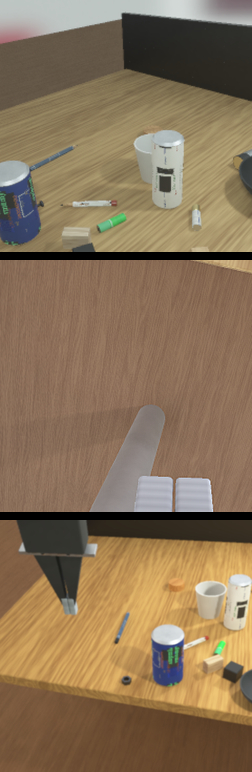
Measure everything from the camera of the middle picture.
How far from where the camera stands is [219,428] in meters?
1.030

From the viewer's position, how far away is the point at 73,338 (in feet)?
3.432

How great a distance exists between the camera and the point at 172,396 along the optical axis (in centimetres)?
103.2

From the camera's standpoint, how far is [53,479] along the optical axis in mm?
1223

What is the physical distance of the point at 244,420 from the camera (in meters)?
1.004

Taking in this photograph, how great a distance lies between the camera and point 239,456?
104.3 centimetres

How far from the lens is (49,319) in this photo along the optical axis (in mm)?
1045
